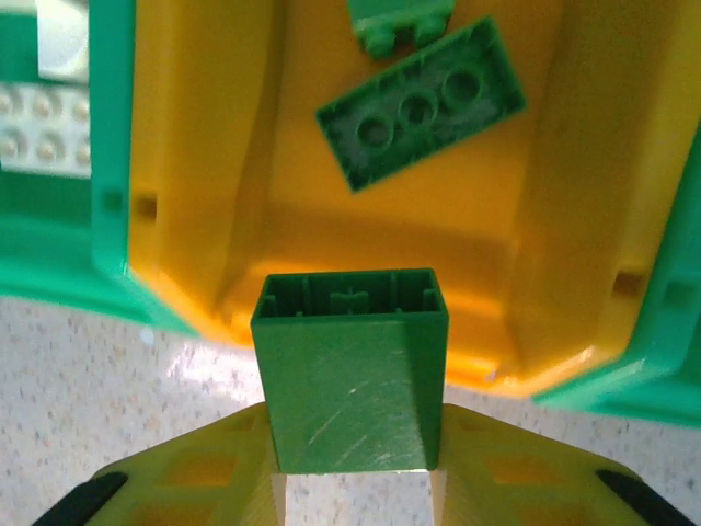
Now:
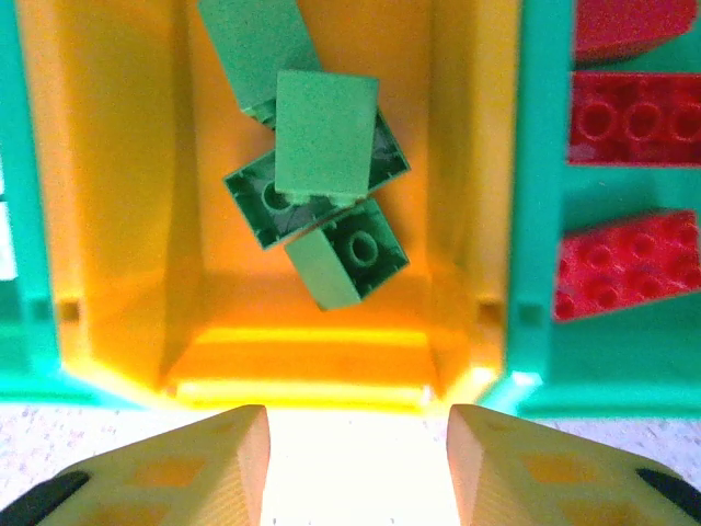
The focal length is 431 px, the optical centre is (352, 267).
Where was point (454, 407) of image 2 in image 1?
on the gripper
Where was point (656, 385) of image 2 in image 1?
out of view
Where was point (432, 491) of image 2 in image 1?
hidden
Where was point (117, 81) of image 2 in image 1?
out of view
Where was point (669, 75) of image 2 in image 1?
out of view
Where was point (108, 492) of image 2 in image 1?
on the gripper
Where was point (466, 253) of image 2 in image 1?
[604, 213]
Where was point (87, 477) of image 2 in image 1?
on the gripper
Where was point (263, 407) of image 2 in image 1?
on the gripper
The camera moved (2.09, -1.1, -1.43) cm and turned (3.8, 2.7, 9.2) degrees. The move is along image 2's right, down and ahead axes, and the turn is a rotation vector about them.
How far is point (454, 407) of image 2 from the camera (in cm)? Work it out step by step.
Same point in image 1: it moves with the camera, so can't triangulate
Estimated depth ~ 8.8 cm
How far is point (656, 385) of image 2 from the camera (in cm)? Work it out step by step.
Same point in image 1: out of view, so can't triangulate
Estimated depth ~ 14.9 cm
